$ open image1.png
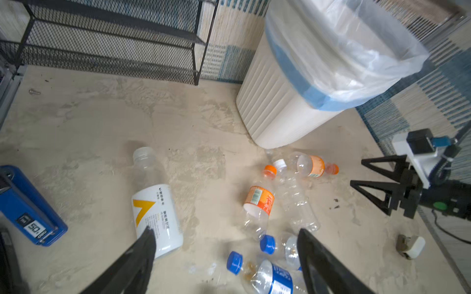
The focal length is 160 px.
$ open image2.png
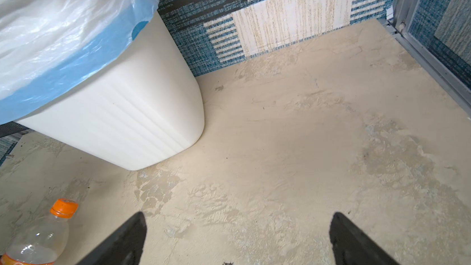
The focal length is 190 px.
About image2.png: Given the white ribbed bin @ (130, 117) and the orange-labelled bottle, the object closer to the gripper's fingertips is the white ribbed bin.
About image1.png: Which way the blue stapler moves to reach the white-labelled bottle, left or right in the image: right.
